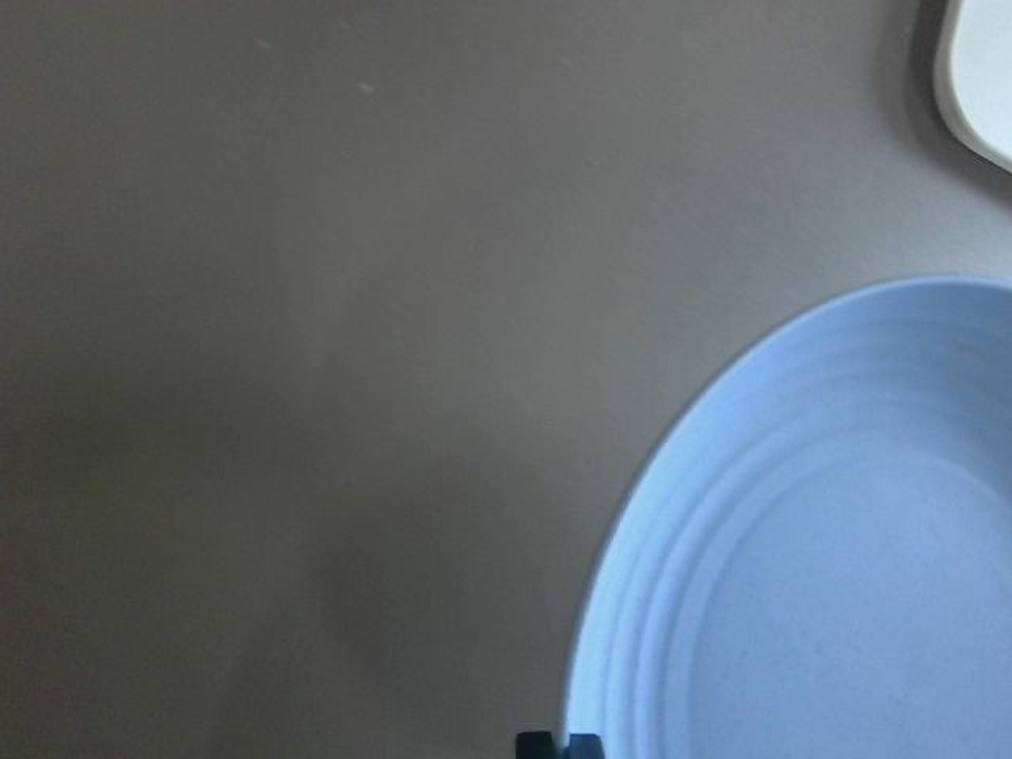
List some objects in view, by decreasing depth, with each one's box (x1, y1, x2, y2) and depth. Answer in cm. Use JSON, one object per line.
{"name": "white plastic object", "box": [935, 0, 1012, 171], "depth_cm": 33.0}
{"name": "light blue plate", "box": [561, 277, 1012, 759], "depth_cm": 19.3}

